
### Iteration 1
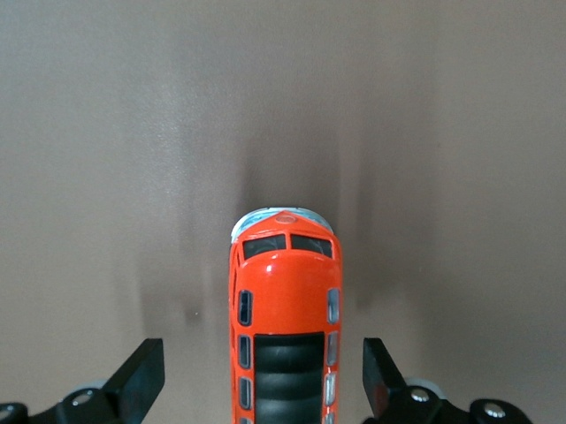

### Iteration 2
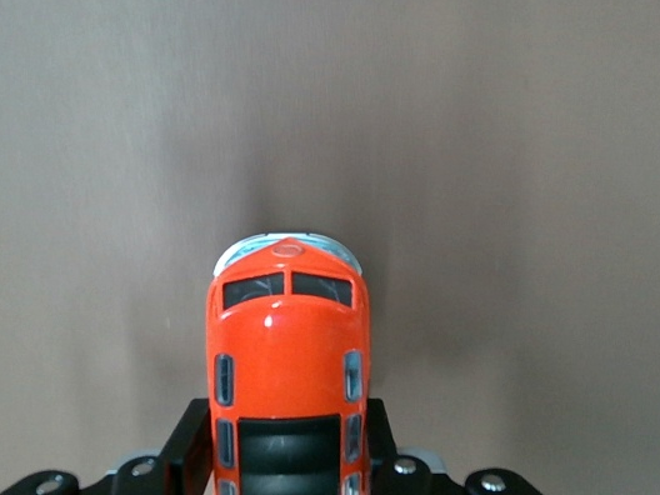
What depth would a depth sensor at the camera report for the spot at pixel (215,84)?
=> ~16.2 cm
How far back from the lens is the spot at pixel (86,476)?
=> ~17.8 cm
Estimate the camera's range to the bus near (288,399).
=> ~12.2 cm
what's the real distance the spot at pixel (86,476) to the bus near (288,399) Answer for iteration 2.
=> ~10.9 cm
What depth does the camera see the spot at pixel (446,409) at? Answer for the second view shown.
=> ~19.1 cm
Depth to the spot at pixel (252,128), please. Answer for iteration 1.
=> ~17.1 cm
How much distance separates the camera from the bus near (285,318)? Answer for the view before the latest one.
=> ~12.7 cm
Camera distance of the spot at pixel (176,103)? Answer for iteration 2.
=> ~16.2 cm
